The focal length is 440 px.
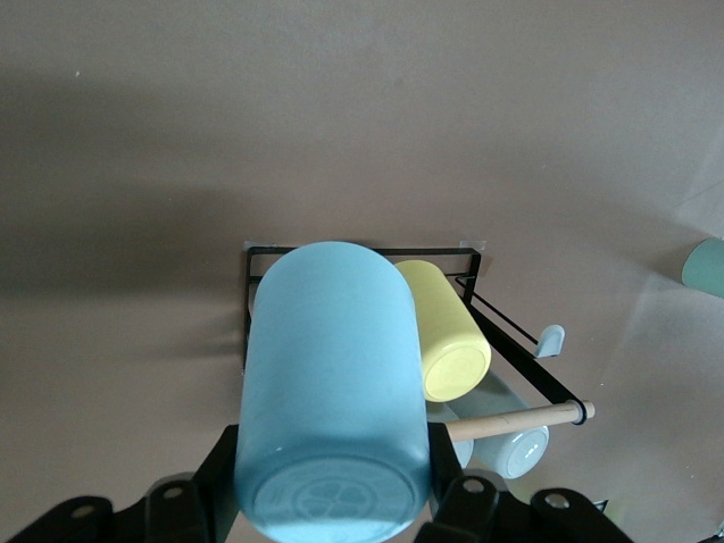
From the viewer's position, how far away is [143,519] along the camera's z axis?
106mm

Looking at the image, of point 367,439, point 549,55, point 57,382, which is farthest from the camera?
point 549,55

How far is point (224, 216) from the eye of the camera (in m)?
0.356

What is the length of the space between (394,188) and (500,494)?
317 millimetres

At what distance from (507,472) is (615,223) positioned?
0.333m

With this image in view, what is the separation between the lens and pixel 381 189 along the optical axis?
394 millimetres

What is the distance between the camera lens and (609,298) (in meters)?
0.569

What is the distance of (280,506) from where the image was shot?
0.119 m

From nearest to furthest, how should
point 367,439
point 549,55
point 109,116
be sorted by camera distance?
point 367,439
point 109,116
point 549,55

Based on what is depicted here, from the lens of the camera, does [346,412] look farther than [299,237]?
No

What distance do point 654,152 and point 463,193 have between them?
246 millimetres

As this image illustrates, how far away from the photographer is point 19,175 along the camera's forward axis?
297 millimetres

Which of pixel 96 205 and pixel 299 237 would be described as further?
pixel 299 237

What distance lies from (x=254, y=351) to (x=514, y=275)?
403mm

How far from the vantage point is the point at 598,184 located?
0.480 metres

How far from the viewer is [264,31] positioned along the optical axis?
31.3 cm

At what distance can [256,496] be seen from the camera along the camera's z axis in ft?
0.384

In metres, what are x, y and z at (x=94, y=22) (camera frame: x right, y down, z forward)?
(-0.168, -0.157, 0.279)

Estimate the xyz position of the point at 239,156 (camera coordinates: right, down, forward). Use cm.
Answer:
(-9.5, -8.9, 34.1)

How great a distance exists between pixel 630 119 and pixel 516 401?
1.068 ft

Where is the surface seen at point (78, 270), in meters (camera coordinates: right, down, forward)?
(-0.215, 0.000, 0.334)

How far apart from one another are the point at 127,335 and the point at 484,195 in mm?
349

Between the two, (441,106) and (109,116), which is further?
(441,106)
